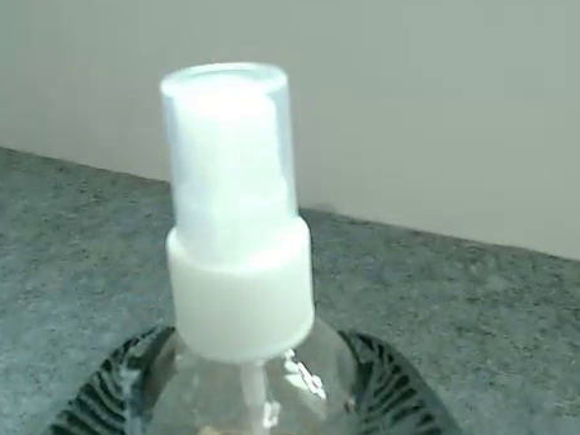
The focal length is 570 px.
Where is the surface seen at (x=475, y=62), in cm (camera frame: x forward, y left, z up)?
(26.1, -8.3, 6.9)

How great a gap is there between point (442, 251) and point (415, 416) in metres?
0.207

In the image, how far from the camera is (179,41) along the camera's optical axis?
1.041 feet

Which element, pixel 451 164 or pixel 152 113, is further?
pixel 152 113

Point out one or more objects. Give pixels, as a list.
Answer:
- clear bottle (235, 255)

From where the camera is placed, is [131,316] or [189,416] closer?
[189,416]

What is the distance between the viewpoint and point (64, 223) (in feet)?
1.050

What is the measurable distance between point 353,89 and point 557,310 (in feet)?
0.459

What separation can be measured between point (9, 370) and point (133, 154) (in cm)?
17.8

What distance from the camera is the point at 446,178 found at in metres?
0.293

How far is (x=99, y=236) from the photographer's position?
12.16 inches

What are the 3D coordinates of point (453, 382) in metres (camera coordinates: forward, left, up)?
(0.218, -0.062, -0.063)

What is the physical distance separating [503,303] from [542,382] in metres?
0.046

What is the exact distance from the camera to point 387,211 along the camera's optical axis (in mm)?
315

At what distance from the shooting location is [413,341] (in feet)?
0.776

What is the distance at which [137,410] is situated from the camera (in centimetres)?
9.9

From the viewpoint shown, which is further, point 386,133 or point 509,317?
point 386,133

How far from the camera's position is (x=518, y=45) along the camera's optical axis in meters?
0.251
